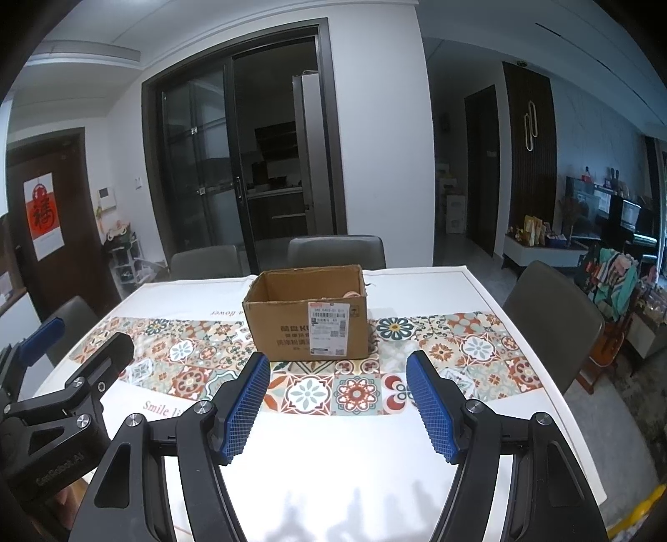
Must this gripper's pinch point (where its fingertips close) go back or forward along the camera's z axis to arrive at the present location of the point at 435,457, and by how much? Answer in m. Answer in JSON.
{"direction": "forward", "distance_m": 0.171}

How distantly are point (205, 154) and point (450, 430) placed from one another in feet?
6.806

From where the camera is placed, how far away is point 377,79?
116.7 centimetres

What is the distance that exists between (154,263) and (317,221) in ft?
4.790

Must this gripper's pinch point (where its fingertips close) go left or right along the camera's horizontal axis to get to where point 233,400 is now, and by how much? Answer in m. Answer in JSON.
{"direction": "left", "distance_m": 0.040}

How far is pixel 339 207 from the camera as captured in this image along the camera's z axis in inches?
62.61

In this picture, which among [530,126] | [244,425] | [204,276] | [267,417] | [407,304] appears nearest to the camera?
[244,425]

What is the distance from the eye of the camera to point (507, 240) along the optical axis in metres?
2.204

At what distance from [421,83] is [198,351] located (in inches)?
69.10

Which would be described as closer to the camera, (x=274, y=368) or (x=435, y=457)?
(x=435, y=457)

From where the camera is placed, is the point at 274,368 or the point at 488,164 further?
the point at 488,164

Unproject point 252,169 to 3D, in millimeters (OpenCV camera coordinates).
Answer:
(-1309, -1807, 3522)

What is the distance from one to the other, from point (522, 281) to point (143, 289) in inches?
58.14

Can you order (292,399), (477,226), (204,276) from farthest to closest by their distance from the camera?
(477,226)
(204,276)
(292,399)

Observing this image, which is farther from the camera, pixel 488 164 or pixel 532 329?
pixel 488 164

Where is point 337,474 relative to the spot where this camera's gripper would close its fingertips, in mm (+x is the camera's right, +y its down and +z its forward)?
(-1, 232, 169)

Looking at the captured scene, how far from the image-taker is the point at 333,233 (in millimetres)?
1778

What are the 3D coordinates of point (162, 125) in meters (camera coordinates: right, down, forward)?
(-1.400, -1.292, 1.391)

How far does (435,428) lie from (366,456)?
12.21 inches

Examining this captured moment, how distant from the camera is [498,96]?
1.714 m

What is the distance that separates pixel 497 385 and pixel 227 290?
0.848 meters

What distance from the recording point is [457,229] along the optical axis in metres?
3.450

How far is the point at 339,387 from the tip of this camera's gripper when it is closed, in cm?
35.5

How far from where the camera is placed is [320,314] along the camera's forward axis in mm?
460

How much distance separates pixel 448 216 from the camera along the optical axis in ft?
11.120

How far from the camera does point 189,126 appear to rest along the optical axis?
1.439m

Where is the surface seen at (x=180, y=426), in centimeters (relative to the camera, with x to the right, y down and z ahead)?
(-5.3, 4.7, 6.6)
